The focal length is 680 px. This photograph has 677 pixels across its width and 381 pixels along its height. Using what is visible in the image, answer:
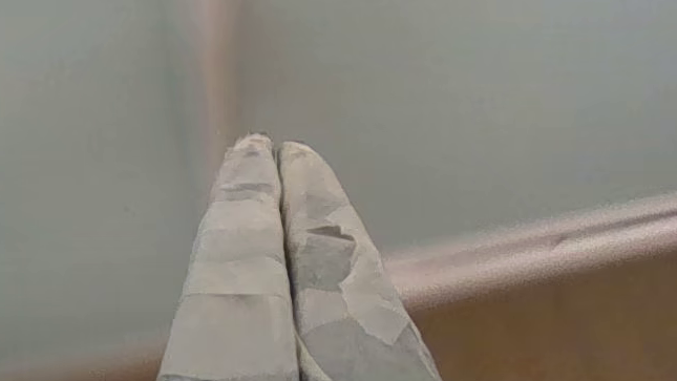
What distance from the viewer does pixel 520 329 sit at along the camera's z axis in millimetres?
957

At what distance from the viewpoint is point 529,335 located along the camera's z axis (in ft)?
3.140

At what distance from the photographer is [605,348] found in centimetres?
97.4

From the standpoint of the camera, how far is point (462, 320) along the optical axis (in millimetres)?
942

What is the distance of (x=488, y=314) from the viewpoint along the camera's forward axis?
0.954 m

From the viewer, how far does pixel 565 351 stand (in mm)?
959

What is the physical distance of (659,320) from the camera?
100.7cm

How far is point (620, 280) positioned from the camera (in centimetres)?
101.8
